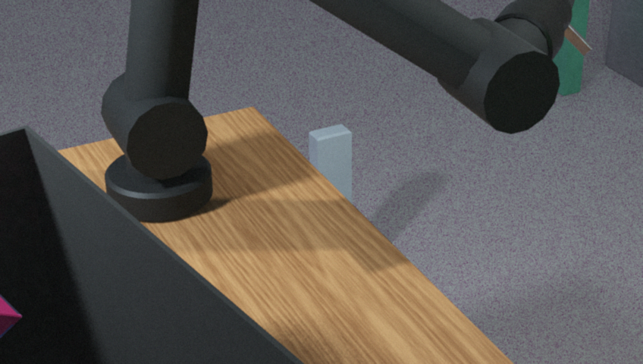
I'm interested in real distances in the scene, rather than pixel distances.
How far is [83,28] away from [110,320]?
2.691 meters

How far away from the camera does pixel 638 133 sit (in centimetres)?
287.8

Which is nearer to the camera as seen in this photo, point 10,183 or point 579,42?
point 10,183

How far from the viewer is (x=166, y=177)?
1224 millimetres

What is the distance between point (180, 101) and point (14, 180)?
0.270 m

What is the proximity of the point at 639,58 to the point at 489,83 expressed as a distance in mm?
2083

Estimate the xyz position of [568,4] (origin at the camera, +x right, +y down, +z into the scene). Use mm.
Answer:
(270, -194, 1295)

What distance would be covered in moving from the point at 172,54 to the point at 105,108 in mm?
116

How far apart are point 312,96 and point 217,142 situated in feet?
5.577

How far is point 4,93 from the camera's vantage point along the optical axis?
3.122 metres

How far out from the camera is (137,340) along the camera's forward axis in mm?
890

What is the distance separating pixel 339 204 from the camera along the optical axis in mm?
1268

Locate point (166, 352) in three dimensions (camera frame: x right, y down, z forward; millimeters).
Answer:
(-111, 122, 849)

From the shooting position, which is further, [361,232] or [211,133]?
[211,133]

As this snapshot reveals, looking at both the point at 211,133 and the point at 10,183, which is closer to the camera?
the point at 10,183

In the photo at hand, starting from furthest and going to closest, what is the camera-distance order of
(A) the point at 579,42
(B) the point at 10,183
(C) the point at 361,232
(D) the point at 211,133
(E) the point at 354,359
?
1. (D) the point at 211,133
2. (A) the point at 579,42
3. (C) the point at 361,232
4. (E) the point at 354,359
5. (B) the point at 10,183

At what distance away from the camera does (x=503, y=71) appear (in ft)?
3.684

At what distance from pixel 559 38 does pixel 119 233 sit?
58.4 cm

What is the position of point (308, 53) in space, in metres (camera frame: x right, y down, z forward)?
(-0.035, -0.361, 3.322)

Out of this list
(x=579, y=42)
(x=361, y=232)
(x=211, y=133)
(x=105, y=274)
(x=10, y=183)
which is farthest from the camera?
(x=211, y=133)

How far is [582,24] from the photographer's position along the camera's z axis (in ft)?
9.768

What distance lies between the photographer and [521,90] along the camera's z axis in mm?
1143

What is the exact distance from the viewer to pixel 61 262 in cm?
98.0
